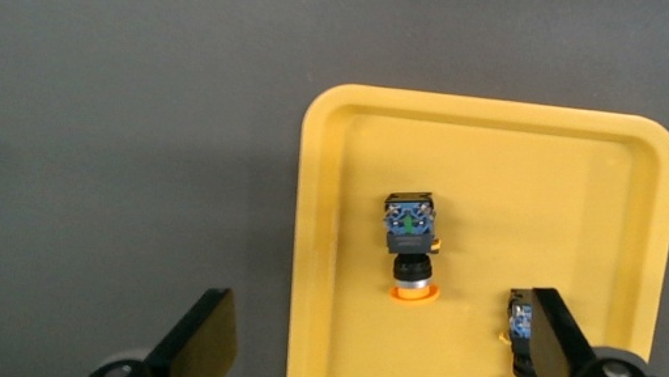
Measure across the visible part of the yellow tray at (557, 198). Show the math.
True span ≈ 26.8 cm
Edges: (294, 260), (659, 285)
Span in the image = √((659 − 294)² + (285 − 260)²) = 366 px
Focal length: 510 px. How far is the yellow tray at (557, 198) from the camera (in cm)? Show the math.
Distance from the camera = focal length × true span / span in the image = 510 × 26.8 / 366 = 37.3 cm
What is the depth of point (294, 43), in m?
0.396
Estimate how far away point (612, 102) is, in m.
0.370
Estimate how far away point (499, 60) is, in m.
0.377
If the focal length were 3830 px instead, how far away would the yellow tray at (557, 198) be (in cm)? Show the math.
Distance from the camera = focal length × true span / span in the image = 3830 × 26.8 / 366 = 280.4 cm
